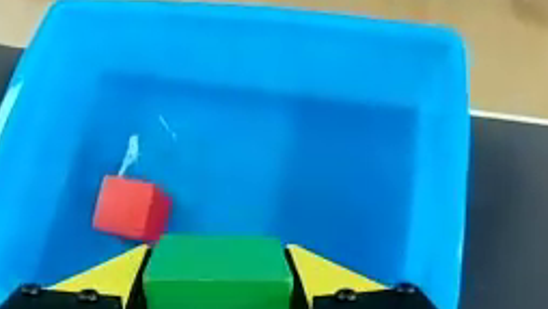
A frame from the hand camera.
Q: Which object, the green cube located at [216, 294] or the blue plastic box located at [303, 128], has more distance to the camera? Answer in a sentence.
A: Of the green cube located at [216, 294] and the blue plastic box located at [303, 128], the more remote from the camera is the blue plastic box.
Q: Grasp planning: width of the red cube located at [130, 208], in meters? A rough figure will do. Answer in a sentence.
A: The span of the red cube located at [130, 208] from edge to edge is 0.04 meters.
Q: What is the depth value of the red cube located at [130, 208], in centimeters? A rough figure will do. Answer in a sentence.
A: From the viewpoint of this photo, the red cube located at [130, 208] is 22 centimeters away.
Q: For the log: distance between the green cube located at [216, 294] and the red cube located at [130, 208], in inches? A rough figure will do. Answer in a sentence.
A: The distance separating the green cube located at [216, 294] and the red cube located at [130, 208] is roughly 5 inches.
